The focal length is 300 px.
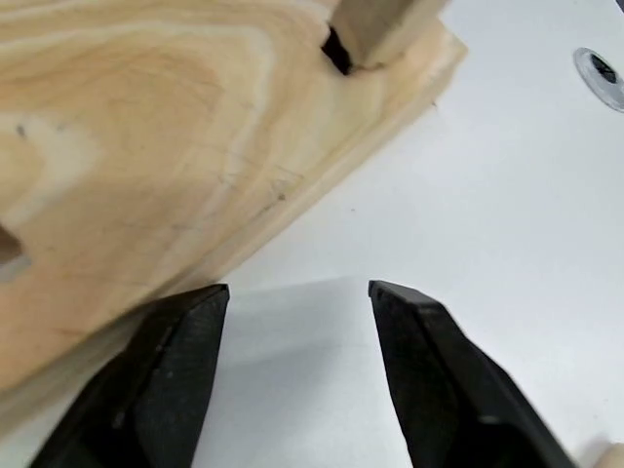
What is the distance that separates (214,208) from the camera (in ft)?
0.287

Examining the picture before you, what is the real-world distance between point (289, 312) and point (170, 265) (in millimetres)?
47

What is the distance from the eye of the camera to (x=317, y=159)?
4.08 inches

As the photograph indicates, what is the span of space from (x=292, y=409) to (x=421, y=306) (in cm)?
6.0

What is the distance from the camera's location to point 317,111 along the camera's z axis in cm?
11.7

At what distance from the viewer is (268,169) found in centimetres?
9.7

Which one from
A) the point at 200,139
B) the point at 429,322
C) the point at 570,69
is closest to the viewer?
the point at 429,322

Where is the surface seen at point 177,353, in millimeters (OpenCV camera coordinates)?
(-29, 22, 65)

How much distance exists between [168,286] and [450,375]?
72 mm

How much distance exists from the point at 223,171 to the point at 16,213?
0.053 m

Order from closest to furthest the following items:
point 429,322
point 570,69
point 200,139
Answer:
1. point 429,322
2. point 200,139
3. point 570,69

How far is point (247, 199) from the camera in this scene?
9.2cm

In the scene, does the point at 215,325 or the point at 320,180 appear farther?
the point at 320,180

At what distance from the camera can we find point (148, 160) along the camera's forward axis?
85mm

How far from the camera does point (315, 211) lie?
0.410 feet

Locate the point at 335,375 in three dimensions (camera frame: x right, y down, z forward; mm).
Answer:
(10, 44, 108)

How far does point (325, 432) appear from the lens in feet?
0.335

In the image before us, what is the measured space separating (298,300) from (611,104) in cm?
27.4

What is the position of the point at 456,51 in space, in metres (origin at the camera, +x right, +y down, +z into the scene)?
(0.071, -0.099, 0.143)

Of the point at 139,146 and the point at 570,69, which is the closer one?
the point at 139,146

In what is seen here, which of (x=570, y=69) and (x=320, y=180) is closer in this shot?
(x=320, y=180)

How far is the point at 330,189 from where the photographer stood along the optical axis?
127 millimetres
